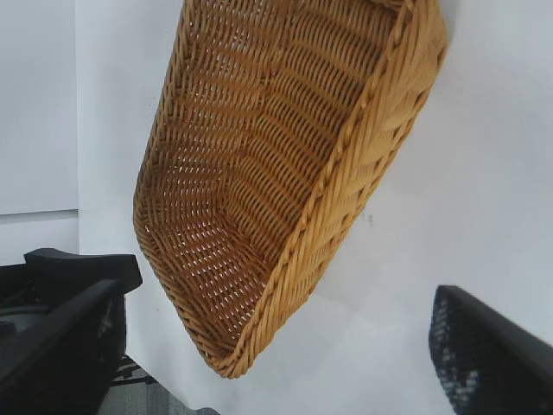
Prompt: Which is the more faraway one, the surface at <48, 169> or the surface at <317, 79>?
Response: The surface at <48, 169>.

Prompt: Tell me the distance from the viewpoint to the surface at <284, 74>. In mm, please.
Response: Around 349 millimeters.

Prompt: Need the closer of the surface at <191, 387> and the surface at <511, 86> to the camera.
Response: The surface at <511, 86>.

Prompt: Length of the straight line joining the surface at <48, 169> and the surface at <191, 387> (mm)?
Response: Around 442 millimeters.

